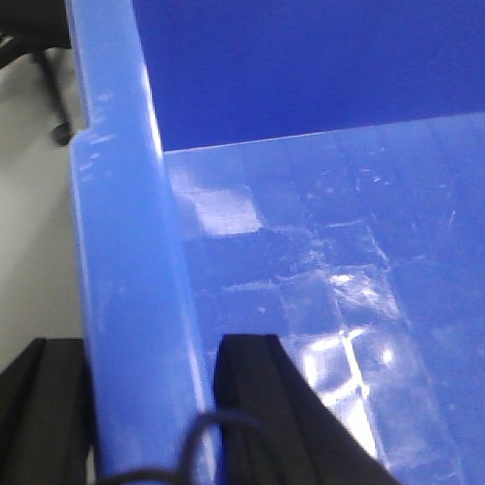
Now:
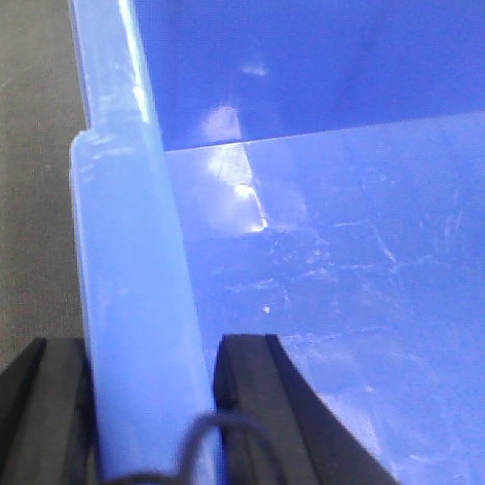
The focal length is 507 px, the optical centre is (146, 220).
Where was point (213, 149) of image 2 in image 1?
[208, 150]
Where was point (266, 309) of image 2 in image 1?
[261, 310]
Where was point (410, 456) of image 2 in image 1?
[405, 456]
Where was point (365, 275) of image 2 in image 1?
[359, 274]
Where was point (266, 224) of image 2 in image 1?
[261, 225]
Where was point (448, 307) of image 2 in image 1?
[441, 305]
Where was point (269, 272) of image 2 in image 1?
[265, 271]
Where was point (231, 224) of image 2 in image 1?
[228, 224]
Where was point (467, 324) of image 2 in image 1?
[459, 321]
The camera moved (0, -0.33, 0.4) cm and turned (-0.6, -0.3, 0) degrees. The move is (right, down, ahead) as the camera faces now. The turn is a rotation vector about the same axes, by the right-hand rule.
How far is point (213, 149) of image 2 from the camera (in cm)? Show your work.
Match in image 1: (208, 150)
Lens distortion: small
Without the rotation = (208, 150) rotated by (0.6, 0.3, 0) degrees = (211, 145)
Disparity in y = 145 - 149 = -4 px, too small to triangulate
Depth by eye ≈ 32.8 cm
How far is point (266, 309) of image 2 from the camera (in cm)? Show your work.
Match in image 1: (261, 310)
Lens distortion: small
Without the rotation = (261, 310) rotated by (0.6, 0.3, 0) degrees = (264, 305)
Disparity in y = 305 - 309 = -4 px, too small to triangulate
Depth by eye ≈ 27.5 cm
